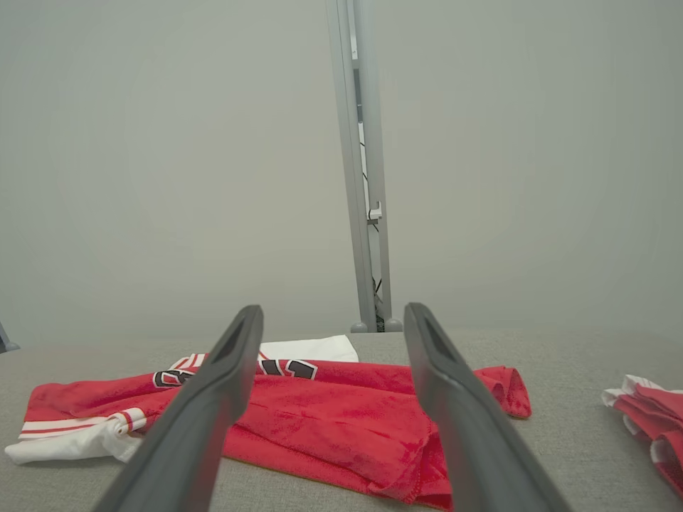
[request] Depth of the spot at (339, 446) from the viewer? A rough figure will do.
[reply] 25 cm
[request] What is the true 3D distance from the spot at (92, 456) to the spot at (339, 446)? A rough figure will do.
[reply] 21 cm
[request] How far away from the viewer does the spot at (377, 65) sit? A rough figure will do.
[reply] 61 cm
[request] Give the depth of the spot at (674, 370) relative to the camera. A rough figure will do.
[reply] 34 cm
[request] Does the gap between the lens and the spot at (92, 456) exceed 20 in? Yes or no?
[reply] no
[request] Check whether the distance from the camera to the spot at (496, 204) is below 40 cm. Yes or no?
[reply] no
